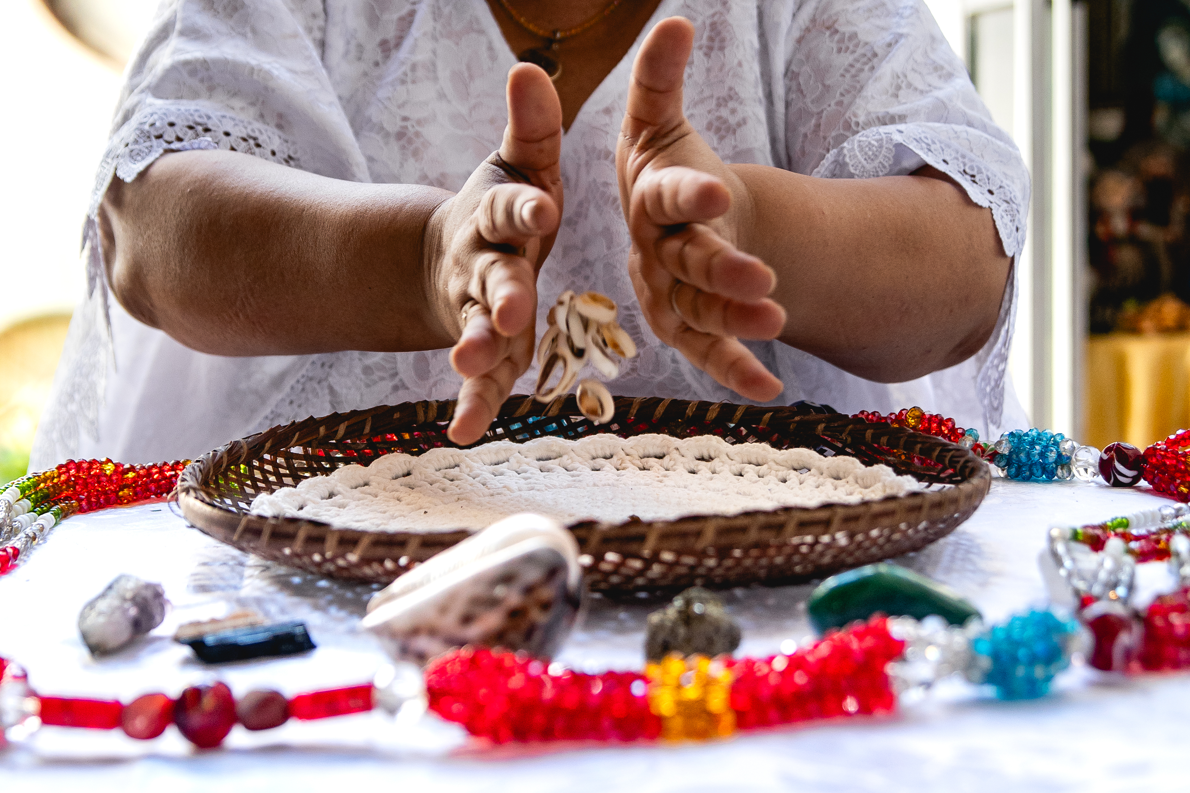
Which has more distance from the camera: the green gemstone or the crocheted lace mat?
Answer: the crocheted lace mat
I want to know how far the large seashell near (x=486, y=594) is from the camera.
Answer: 52.2 cm
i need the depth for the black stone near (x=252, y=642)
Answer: 57.0 cm
